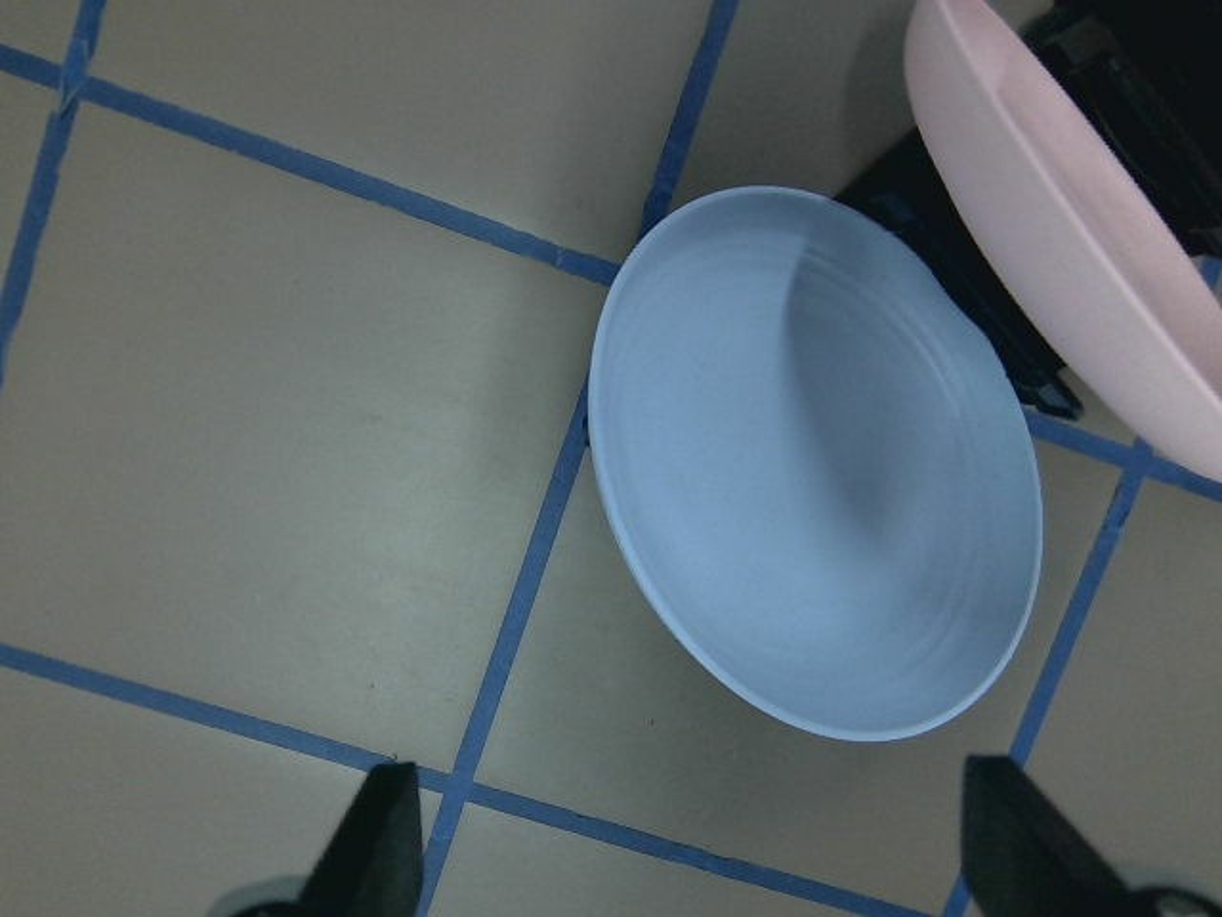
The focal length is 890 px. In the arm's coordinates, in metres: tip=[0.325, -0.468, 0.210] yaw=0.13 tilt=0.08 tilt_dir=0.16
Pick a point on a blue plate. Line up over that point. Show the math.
Blue plate: pixel (821, 459)
Spot straight below the gripper: (609, 536)
Offset right in the image ≈ 0.084 m
Offset up in the image ≈ 0.035 m
Image right, in the arm's axes = (cos(yaw), sin(yaw)) = (cos(0.13), sin(0.13)) = (0.992, 0.130)
Image up, in the arm's axes = (-sin(yaw), cos(yaw)) = (-0.130, 0.992)
Move = offset right × image right + offset up × image up = 0.084 × (0.992, 0.130) + 0.035 × (-0.130, 0.992) = (0.079, 0.046) m
Goal = tip + move = (0.325, -0.468) + (0.079, 0.046) = (0.404, -0.422) m
Length of the move = √(0.079² + 0.046²) = 0.091 m
Lined up already (within 0.02 m)? 0.091 ≥ 0.02, so no
